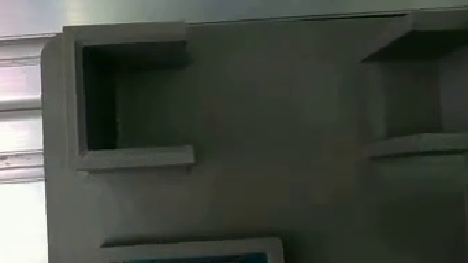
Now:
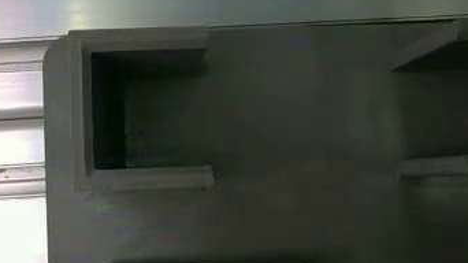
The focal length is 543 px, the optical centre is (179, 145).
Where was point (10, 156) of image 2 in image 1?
[11, 144]
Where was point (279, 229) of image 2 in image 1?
[259, 207]
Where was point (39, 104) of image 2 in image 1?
[37, 96]
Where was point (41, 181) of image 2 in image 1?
[40, 167]
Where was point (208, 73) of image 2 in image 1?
[192, 65]
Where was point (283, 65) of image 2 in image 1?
[261, 56]
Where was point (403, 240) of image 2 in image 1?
[372, 216]
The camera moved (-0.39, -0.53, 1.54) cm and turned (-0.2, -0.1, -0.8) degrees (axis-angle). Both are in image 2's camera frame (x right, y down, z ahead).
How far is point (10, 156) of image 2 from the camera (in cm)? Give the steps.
Same point in image 1: (11, 144)
Lens distortion: small
Without the rotation = (11, 144) rotated by (0.2, 0.1, 0.8) degrees = (12, 140)
Shift in y = 140 − 156 = -16 px
Pixels from centre = 140 − 145 = -5 px
Depth = (focal length × move down − pixels from centre × move ahead) ÷ shift = (543 × (-0.53) − (-5) × 1.54) ÷ (-16) = (-287.79 − (-7.7)) ÷ (-16) = -280.09 ÷ (-16) = 17.5 cm
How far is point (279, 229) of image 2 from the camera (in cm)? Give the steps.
Same point in image 1: (259, 207)
Lens distortion: small
Without the rotation = (259, 207) rotated by (0.2, 0.1, 0.8) degrees = (259, 206)
Shift in y = 206 − 229 = -23 px
Pixels from centre = 206 − 145 = 61 px
Depth = (focal length × move down − pixels from centre × move ahead) ÷ shift = (543 × (-0.53) − 61 × 1.54) ÷ (-23) = (-287.79 − 93.94) ÷ (-23) = -381.73 ÷ (-23) = 16.6 cm
